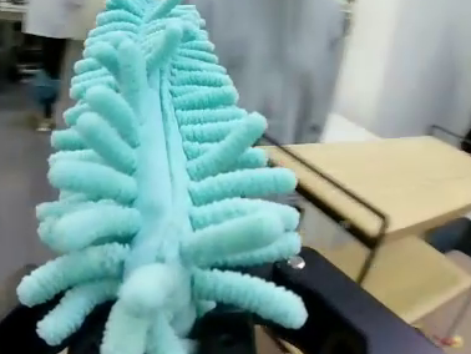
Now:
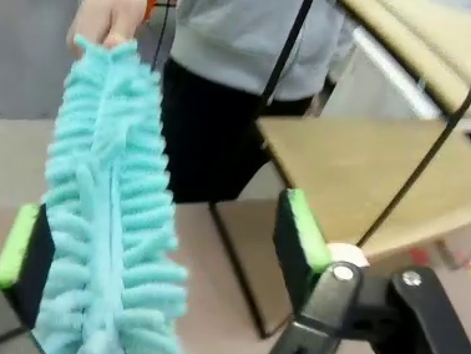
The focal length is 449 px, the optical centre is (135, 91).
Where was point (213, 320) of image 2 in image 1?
out of view
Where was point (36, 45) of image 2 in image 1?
[7, 212]
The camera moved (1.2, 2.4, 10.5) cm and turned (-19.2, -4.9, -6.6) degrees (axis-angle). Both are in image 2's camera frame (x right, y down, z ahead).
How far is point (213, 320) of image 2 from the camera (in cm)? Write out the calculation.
Match in image 1: out of view, so can't triangulate
Depth ≈ 46.1 cm
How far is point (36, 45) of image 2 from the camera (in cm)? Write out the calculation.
Match in image 1: (7, 212)
Lens distortion: too large to triangulate
Depth ≈ 232.6 cm
